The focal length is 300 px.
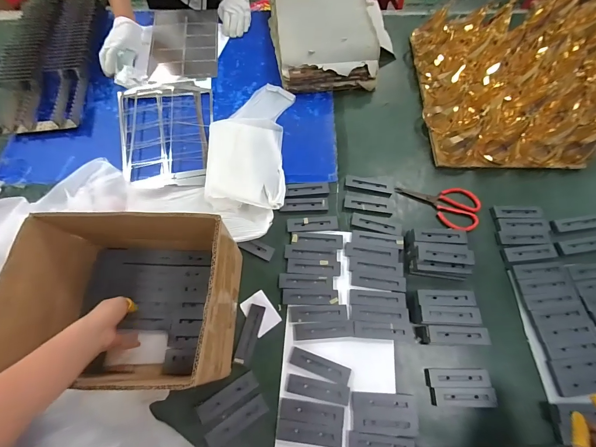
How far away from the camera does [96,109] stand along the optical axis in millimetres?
768

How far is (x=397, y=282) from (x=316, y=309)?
175 mm

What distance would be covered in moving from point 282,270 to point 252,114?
400mm

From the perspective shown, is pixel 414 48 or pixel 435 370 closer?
pixel 435 370

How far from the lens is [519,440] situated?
1.773ft

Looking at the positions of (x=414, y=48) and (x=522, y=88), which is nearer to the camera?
(x=522, y=88)

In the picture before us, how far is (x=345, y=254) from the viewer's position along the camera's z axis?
632 mm

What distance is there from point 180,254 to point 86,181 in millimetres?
249

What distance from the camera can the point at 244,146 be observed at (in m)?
0.695

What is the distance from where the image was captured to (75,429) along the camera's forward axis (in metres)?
0.496

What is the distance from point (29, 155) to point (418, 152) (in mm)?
934

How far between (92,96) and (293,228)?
25.42 inches

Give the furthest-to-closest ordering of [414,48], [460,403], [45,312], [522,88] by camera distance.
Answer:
[414,48] → [522,88] → [460,403] → [45,312]

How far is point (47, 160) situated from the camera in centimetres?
70.5

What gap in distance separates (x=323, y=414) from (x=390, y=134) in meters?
0.638

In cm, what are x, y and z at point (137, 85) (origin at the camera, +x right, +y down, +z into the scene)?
(-42.0, -36.0, 78.3)

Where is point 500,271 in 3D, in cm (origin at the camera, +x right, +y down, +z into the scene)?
(42.1, 10.0, 62.1)

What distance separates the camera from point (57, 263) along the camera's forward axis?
19.50 inches

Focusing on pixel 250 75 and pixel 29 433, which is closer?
pixel 29 433

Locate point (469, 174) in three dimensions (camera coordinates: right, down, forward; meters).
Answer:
(0.407, -0.116, 0.711)

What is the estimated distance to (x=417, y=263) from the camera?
59.8 cm

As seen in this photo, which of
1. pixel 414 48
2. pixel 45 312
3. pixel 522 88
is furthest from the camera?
pixel 414 48

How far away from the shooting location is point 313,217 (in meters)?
0.660
